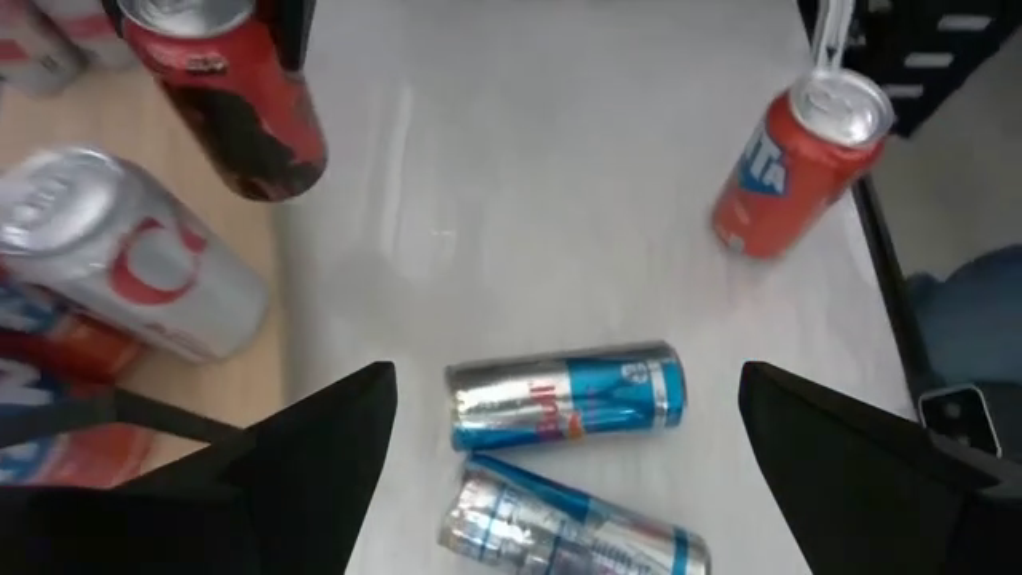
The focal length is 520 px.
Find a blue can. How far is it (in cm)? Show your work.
Location: (572, 393)
Edge pixels: (453, 409), (683, 382)
Size in the image = √((683 - 453)² + (409 - 382)²) = 232 px
Physical size ≈ 12.9 cm
Distance = focal length · physical size / size in the image = 520 · 12.9 / 232 = 28.9 cm
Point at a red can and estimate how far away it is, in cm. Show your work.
Location: (815, 146)
Edge pixels: (760, 123), (836, 199)
Size in the image = √((836 - 760)² + (199 - 123)²) = 107 px
Physical size ≈ 6.2 cm
Distance = focal length · physical size / size in the image = 520 · 6.2 / 107 = 30.1 cm
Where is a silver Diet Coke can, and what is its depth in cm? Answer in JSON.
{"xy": [104, 240], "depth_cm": 20.2}
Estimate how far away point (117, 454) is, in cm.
25.6
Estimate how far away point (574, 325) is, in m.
0.358
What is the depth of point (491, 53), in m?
0.468
